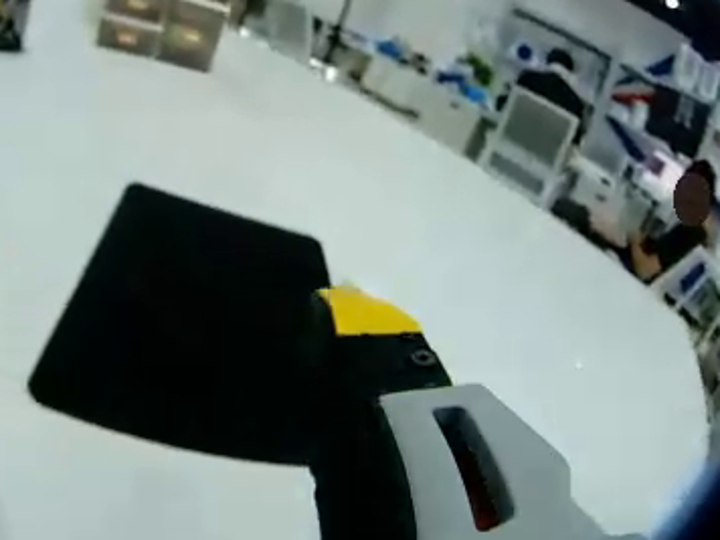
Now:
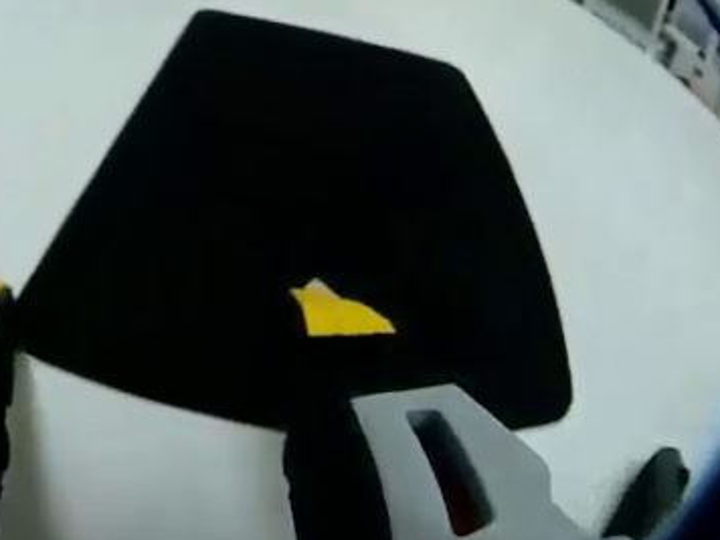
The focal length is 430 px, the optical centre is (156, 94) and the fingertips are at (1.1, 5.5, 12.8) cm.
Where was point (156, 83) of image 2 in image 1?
[101, 246]
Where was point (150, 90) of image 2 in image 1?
[97, 251]
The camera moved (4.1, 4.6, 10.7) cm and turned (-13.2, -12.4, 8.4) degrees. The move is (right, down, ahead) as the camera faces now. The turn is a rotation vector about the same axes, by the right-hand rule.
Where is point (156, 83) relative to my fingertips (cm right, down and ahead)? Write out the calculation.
Match in image 1: (101, 246)
Lens distortion: too large to triangulate
Estimated depth: about 22.1 cm
Right of the camera = (x - centre x) * depth / focal length = (156 - 156) * 22.1 / 430 = 0.0 cm
Down from the camera = (y - centre y) * depth / focal length = (83 - 94) * 22.1 / 430 = -0.6 cm
From the fingertips = (right, down, depth) - fingertips = (0.0, -0.6, 22.1) - (1.1, 5.5, 12.8) = (-1.1, -6.1, 9.3) cm
Between the fingers? no
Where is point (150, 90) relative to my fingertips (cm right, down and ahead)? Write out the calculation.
Match in image 1: (97, 251)
Lens distortion: small
Corrected for the turn = (97, 251) rotated by (13.2, 12.4, -8.4) degrees = (206, 145)
Shift in x = 206 - 150 = 56 px
Pixels from centre = 206 - 156 = 50 px
Depth = (focal length * move right - pixels from centre * move ahead) / shift = (430 * 4.1 - 50 * 10.7) / 56 = (1763 - 535) / 56 = 1228 / 56 = 21.9 cm
Right of the camera = (x - centre x) * depth / focal length = (150 - 156) * 21.9 / 430 = -0.3 cm
Down from the camera = (y - centre y) * depth / focal length = (90 - 94) * 21.9 / 430 = -0.2 cm
From the fingertips = (right, down, depth) - fingertips = (-0.3, -0.2, 21.9) - (1.1, 5.5, 12.8) = (-1.4, -5.7, 9.1) cm
Between the fingers? no
